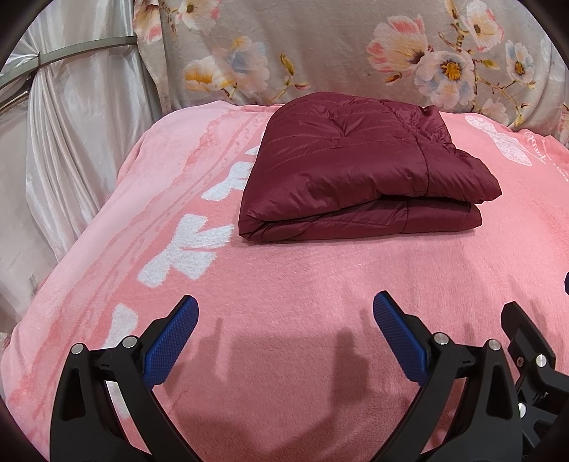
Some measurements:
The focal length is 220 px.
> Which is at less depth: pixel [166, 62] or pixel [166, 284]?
Pixel [166, 284].
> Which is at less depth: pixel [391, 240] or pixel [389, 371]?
Pixel [389, 371].
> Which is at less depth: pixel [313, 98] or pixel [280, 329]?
Pixel [280, 329].
